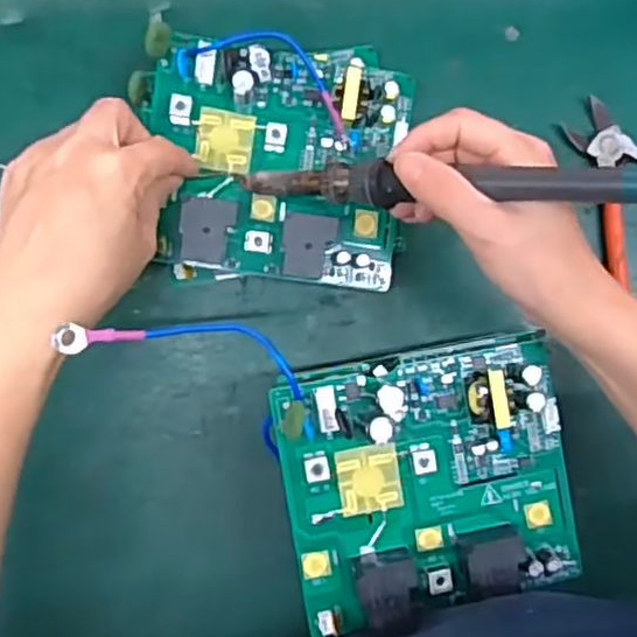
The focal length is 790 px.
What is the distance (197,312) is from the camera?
43.5 centimetres

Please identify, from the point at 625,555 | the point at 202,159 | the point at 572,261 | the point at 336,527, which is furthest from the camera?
the point at 625,555

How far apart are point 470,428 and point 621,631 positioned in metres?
0.131

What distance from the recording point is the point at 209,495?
0.434 metres

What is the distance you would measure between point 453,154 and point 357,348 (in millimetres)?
133

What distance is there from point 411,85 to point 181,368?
19.4 cm

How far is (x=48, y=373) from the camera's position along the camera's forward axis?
1.031 ft

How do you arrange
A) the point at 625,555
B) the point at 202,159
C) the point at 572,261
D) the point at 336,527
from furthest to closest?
the point at 625,555
the point at 202,159
the point at 336,527
the point at 572,261

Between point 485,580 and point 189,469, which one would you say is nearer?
point 485,580

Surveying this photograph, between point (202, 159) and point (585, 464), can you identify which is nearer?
point (202, 159)

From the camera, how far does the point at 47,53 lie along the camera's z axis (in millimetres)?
425

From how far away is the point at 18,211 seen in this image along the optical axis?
1.070 ft

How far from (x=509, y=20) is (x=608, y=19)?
0.196 feet

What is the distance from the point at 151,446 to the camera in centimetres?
42.9

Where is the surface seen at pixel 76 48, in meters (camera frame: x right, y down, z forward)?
(-0.128, -0.144, 0.427)

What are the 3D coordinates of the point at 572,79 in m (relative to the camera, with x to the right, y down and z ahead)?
(0.146, -0.137, 0.444)

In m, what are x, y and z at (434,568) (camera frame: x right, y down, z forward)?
(0.054, 0.115, 0.359)

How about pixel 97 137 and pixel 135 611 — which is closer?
pixel 97 137

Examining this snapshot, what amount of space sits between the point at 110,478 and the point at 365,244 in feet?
0.603

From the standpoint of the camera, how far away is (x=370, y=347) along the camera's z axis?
0.439 metres

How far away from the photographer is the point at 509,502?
36.5cm

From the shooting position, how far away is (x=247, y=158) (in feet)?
1.335

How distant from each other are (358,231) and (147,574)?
0.216 m
